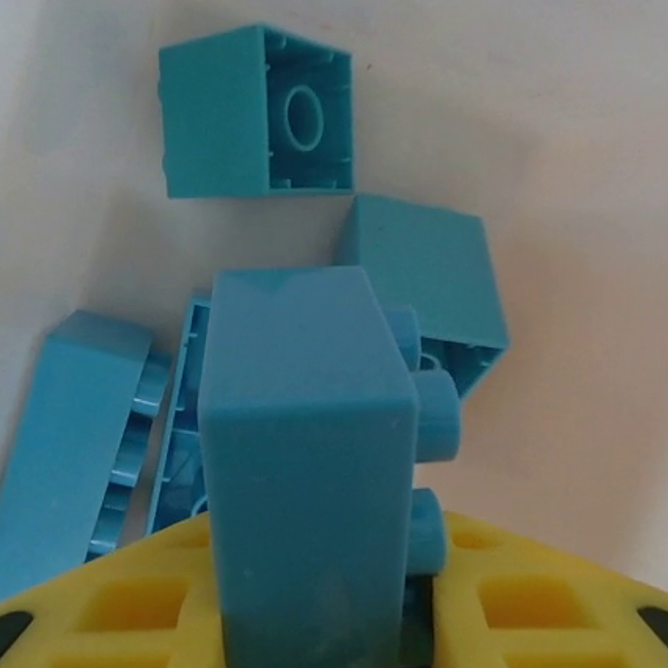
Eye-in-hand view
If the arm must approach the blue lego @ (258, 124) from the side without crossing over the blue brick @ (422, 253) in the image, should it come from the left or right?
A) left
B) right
A)
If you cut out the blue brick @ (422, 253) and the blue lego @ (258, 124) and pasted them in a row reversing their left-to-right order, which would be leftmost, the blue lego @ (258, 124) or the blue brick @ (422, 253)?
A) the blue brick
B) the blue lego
A)
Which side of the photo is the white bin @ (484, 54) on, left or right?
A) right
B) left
A)
